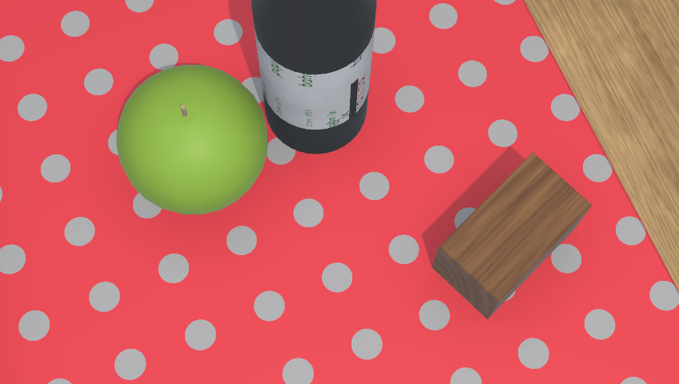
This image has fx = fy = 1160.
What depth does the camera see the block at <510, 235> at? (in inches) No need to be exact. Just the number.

24

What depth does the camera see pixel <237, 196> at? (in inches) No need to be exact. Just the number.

25

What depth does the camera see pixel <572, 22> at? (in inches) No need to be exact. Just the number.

66

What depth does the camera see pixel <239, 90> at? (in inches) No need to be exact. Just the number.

24

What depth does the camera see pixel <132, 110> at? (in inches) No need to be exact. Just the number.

24

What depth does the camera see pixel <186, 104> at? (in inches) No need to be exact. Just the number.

24

